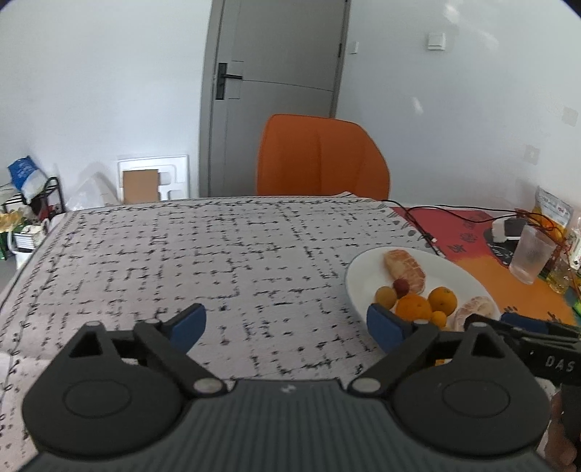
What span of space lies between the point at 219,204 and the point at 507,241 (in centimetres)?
70.8

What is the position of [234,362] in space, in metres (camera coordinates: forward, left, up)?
(0.219, 0.047, -0.107)

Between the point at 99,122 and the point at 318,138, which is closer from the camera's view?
the point at 318,138

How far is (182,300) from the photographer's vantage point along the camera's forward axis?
10.57 inches

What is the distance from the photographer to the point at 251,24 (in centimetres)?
121.3

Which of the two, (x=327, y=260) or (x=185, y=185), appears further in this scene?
(x=185, y=185)

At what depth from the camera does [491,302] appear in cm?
25.9

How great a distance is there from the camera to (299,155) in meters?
0.78

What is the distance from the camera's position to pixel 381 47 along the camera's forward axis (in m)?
1.12

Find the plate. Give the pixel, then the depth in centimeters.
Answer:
(359,269), 31.0 centimeters

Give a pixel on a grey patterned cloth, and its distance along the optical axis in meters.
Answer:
[218,261], 0.335 meters

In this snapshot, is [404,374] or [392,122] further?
[392,122]

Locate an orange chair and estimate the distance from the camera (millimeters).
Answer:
[319,155], 833 millimeters

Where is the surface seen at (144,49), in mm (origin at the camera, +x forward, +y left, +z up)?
(1106, 835, 1123)

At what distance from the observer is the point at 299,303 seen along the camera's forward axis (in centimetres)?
29.5

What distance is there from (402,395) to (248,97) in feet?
5.60

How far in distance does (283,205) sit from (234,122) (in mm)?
1250

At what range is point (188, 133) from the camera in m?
1.48

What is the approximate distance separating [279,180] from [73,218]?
0.53 meters

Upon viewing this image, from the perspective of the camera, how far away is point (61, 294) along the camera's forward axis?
0.775 ft
